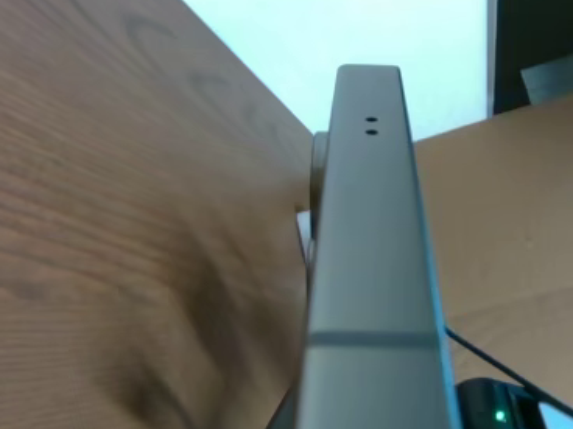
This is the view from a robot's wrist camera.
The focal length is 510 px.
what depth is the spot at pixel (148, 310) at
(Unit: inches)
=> 15.3 in.
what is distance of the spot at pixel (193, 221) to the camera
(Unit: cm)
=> 49.0 cm.
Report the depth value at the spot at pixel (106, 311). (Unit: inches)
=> 13.7 in.
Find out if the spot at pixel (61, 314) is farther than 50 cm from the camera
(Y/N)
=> N.
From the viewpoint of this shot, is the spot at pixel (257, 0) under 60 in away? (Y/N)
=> Y.
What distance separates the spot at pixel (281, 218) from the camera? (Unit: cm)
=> 71.7 cm.
